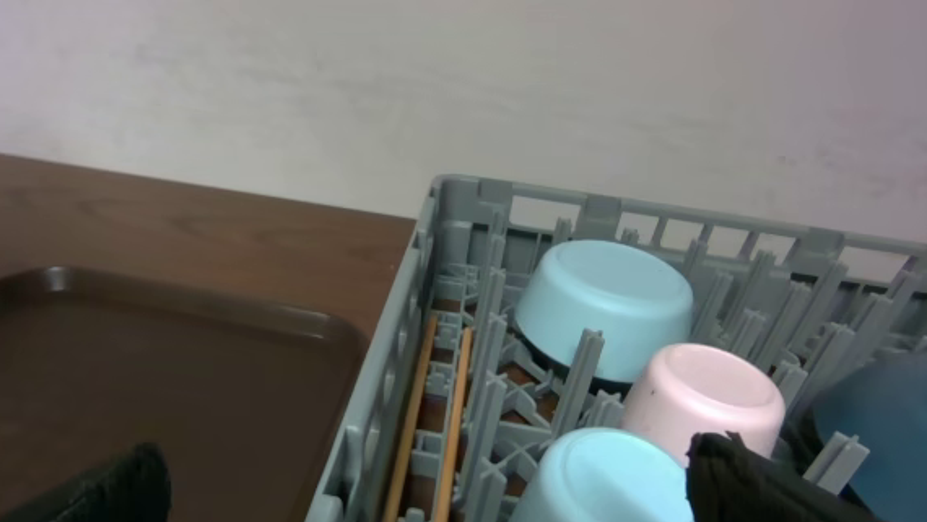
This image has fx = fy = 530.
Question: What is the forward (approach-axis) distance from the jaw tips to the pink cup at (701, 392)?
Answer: About 11.4 cm along the axis.

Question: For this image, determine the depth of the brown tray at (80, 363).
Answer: I'd estimate 35.1 cm.

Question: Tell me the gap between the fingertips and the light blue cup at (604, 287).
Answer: approx 25.9 cm

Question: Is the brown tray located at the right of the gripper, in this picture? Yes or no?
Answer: no

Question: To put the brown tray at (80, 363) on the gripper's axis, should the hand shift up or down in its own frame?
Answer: In the gripper's frame, the vertical direction toward the brown tray at (80, 363) is down.

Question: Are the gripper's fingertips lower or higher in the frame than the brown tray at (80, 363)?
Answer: In the frame, the gripper's fingertips appear lower than the brown tray at (80, 363).

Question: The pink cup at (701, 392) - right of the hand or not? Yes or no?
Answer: yes

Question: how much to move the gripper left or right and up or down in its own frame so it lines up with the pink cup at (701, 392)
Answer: The alignment correction needed for the pink cup at (701, 392) in the end effector's frame is 12.1 cm to the right and 6.1 cm down.

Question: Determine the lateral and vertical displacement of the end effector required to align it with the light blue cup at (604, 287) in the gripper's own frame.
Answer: Go 11.4 cm to the right and 6.2 cm down.

